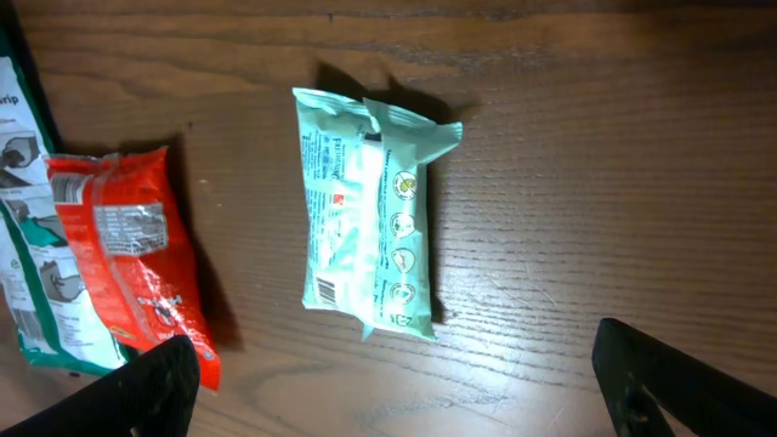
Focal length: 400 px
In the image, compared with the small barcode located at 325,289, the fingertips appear lower.
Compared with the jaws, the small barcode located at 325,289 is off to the left.
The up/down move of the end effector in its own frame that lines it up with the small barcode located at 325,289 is 5.5 cm down.
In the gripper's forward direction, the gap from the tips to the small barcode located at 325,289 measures 10.8 cm.
